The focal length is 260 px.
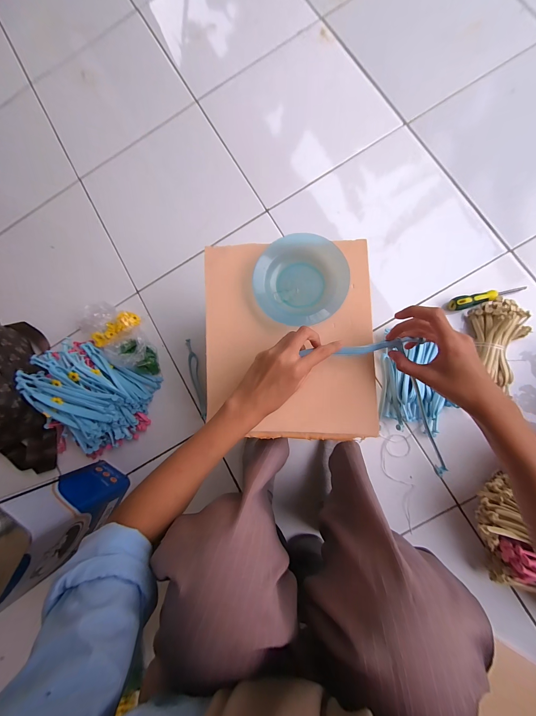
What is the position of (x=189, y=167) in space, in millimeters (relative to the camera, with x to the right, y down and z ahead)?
(-250, -611, 835)

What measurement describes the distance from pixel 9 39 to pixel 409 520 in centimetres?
172.4

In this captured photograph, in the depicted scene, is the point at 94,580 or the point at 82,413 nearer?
the point at 94,580

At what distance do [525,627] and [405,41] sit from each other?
4.384ft

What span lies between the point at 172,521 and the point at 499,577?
0.596m

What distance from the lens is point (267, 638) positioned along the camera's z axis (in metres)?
0.199

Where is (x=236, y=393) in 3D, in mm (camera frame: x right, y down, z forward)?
(-37, 42, 314)

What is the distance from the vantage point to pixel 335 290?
363 mm

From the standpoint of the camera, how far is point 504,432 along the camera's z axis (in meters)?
0.261

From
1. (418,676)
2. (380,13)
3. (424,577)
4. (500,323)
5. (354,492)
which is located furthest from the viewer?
(380,13)

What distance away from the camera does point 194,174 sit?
85.2 centimetres

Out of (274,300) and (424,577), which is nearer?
(424,577)

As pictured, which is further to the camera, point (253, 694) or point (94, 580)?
point (94, 580)

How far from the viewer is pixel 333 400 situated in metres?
0.367

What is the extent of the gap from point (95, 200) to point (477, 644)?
1053mm

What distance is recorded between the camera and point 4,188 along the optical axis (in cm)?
86.8

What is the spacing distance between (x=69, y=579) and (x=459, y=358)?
1.374ft

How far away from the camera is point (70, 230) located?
0.710 m

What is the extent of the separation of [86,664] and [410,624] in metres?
0.224

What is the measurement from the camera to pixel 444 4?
66.8 centimetres

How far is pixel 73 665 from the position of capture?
0.557ft

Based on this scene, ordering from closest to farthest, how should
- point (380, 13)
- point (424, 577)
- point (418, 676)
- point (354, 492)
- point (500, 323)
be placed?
point (418, 676) < point (424, 577) < point (354, 492) < point (500, 323) < point (380, 13)

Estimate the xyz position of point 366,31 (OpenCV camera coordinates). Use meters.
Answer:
(0.260, -0.861, 0.686)
